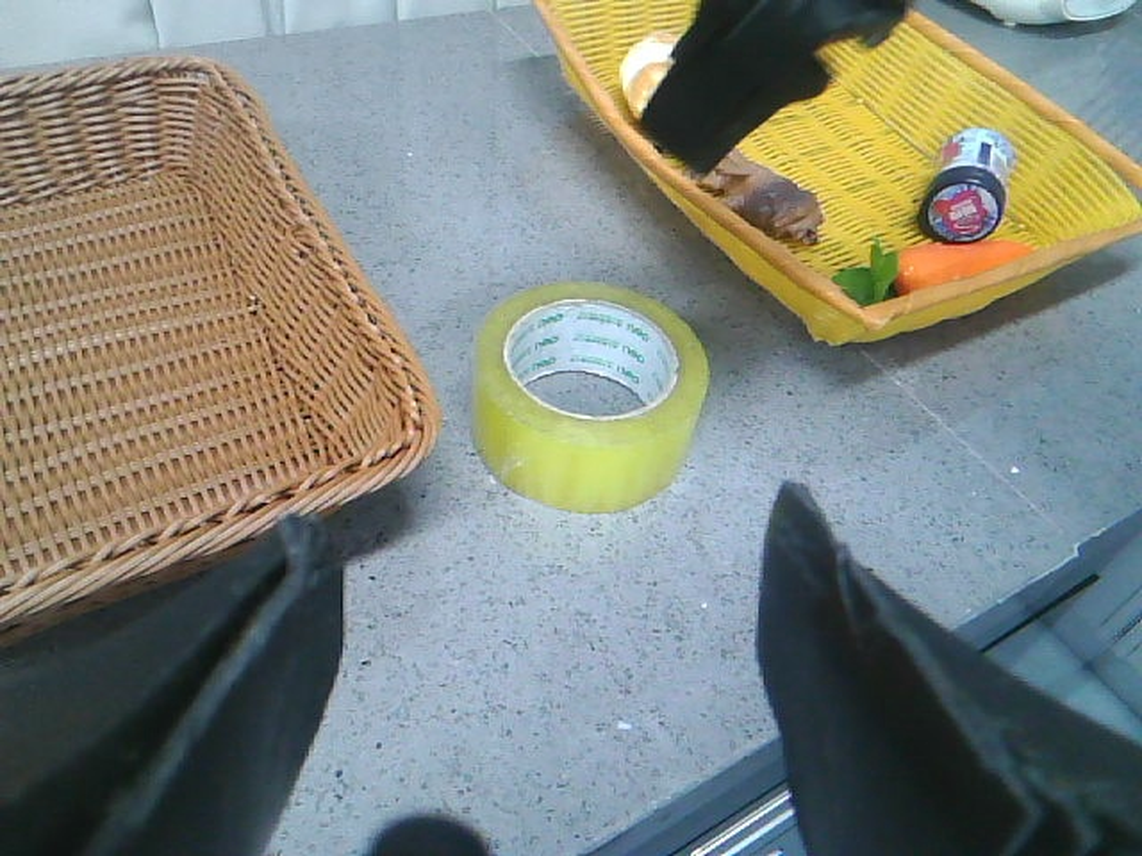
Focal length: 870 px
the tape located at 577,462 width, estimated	0.102 m
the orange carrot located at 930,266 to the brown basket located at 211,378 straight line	0.381 m
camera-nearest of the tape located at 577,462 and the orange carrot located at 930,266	the tape
